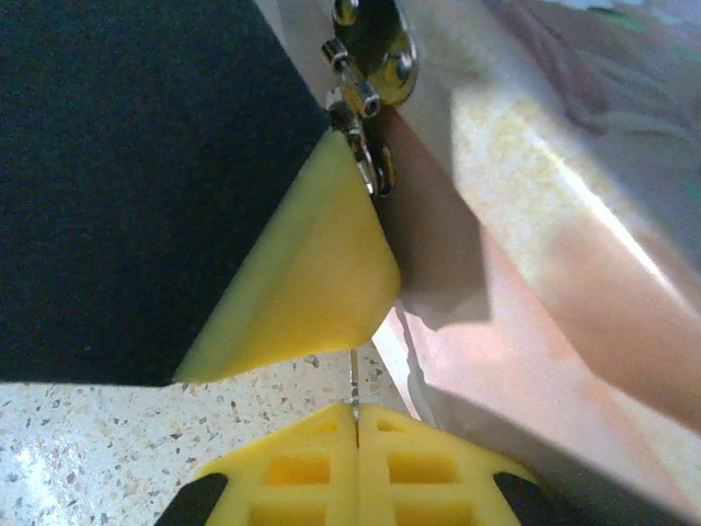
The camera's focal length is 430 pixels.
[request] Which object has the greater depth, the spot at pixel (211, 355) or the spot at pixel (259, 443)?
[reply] The spot at pixel (259, 443)
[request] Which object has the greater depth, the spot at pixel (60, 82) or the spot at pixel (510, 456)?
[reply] The spot at pixel (510, 456)
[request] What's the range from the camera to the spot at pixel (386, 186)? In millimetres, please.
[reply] 72 millimetres
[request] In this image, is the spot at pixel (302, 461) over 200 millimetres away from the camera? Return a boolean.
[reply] False
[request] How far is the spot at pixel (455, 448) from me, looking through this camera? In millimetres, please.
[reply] 71 millimetres
